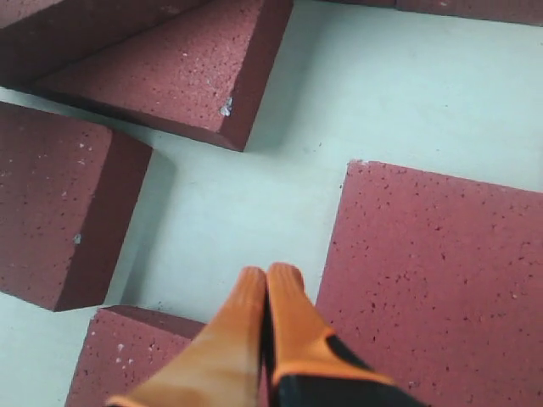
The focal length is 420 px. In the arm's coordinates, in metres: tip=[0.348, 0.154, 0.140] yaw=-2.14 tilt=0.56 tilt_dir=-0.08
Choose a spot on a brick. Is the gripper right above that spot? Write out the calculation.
Brick: pixel (72, 173)
Spot straight below the gripper: (322, 272)
Gap right in the picture ~ -0.163 m
Gap up in the picture ~ 0.058 m
Picture right, in the arm's axes = (cos(yaw), sin(yaw)) = (cos(-2.14), sin(-2.14)) = (-0.539, -0.842)
Picture up, in the arm's axes = (-sin(yaw), cos(yaw)) = (0.842, -0.539)
Move = gap right * picture right + gap up * picture up = -0.163 * (-0.539, -0.842) + 0.058 * (0.842, -0.539) = (0.137, 0.106) m
Target = tip + move = (0.348, 0.154) + (0.137, 0.106) = (0.485, 0.260) m
Distance to move = sqrt(0.137**2 + 0.106**2) = 0.173 m
Lined up (within 0.02 m)? 0.173 >= 0.02, so no
